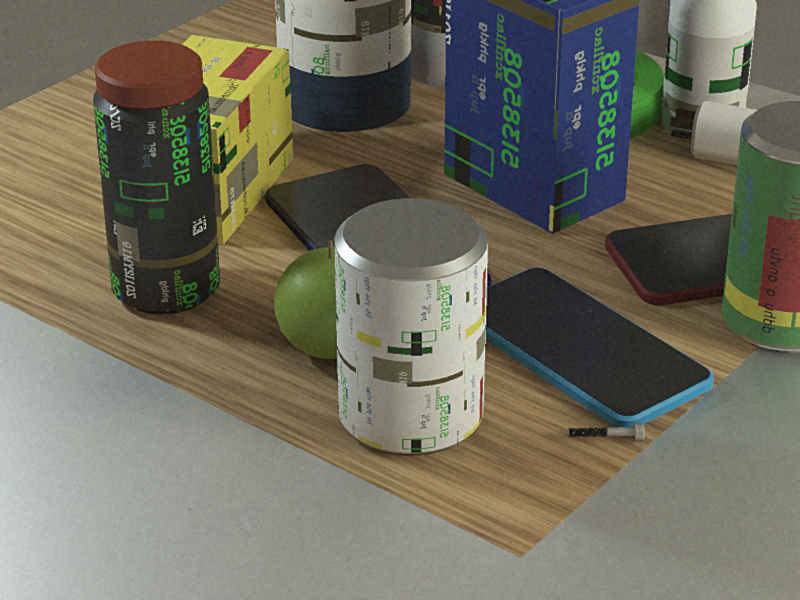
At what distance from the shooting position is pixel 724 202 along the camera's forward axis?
117.2 centimetres

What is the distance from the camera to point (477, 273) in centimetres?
91.6

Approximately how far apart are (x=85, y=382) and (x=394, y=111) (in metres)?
0.34

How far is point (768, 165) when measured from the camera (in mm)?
978

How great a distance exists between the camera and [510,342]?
40.49 inches

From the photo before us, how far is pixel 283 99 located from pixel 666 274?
0.27 metres

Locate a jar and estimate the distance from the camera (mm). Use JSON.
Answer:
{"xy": [157, 176], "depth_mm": 1014}

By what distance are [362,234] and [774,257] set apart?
0.744 feet

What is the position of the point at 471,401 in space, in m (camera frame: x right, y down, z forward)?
(0.036, 0.050, 0.954)

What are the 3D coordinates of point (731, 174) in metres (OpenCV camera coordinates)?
(0.207, -0.079, 1.202)

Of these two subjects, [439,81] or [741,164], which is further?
[439,81]

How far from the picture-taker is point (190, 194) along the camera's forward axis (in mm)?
1028

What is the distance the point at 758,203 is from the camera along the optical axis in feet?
3.26

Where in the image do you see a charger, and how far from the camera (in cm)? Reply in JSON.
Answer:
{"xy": [712, 130], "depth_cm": 119.6}

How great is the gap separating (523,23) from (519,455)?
0.886 ft

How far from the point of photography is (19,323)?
106.1 cm

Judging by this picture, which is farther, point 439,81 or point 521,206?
point 439,81

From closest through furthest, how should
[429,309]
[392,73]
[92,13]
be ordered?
[429,309] < [392,73] < [92,13]

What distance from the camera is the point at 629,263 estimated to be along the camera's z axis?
1.10 metres
